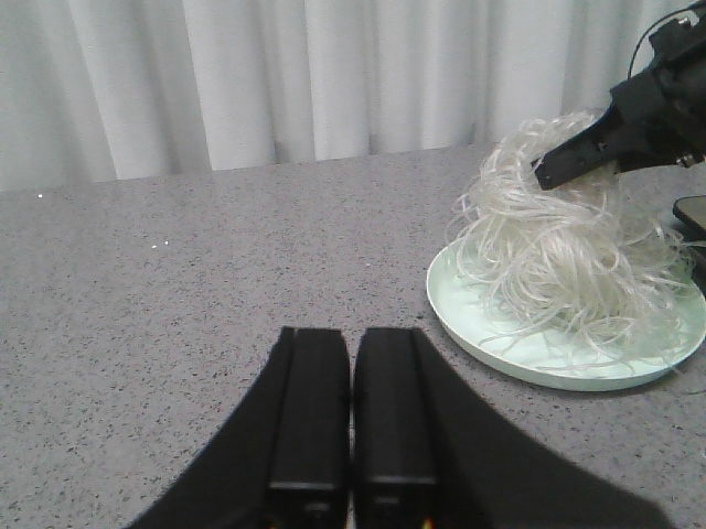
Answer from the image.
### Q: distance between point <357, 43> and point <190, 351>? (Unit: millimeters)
About 419 mm.

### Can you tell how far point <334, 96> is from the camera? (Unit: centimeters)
Estimated at 65.0 cm.

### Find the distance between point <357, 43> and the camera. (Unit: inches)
Maybe 25.1 in.

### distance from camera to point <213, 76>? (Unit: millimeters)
It's about 619 mm away.

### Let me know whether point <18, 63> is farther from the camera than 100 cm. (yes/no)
no

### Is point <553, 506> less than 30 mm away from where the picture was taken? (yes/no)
no

